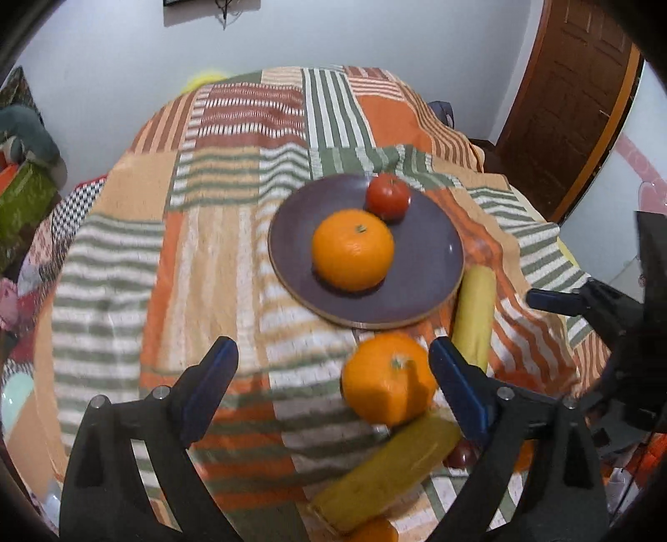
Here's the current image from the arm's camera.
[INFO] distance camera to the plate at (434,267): 23 centimeters
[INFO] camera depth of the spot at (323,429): 15 centimeters
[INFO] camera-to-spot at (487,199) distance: 31 centimeters
